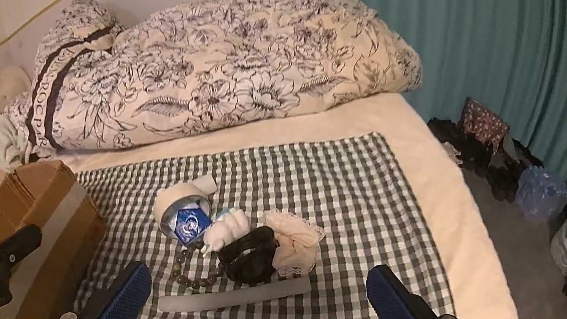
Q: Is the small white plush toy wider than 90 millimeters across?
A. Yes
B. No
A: B
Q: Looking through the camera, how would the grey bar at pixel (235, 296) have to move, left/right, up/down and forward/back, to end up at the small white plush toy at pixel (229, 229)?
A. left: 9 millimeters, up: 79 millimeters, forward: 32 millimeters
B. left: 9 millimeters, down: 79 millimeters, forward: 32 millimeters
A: A
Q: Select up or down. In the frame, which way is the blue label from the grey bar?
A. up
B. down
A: A
